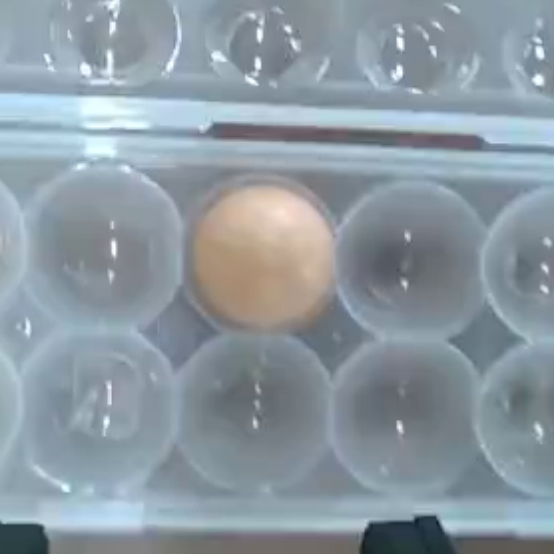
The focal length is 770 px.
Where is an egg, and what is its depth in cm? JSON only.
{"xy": [264, 240], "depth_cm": 21.9}
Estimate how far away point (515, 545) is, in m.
0.269
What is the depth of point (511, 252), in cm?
24.5
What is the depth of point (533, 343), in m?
0.243
